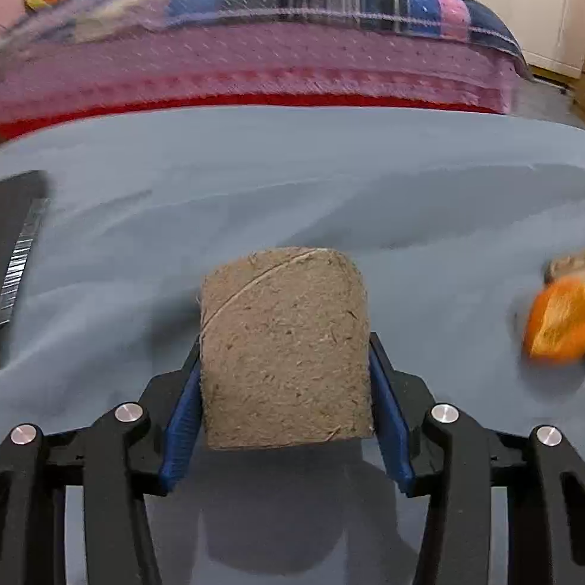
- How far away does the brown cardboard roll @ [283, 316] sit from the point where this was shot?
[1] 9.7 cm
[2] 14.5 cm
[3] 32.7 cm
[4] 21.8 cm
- [1]
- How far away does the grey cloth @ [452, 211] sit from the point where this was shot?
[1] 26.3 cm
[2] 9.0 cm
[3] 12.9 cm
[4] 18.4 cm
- [4]
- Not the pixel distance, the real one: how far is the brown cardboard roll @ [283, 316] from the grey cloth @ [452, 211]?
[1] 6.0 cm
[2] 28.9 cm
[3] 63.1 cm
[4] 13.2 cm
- [4]
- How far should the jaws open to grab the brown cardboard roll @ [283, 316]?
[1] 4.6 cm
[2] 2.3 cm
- [1]
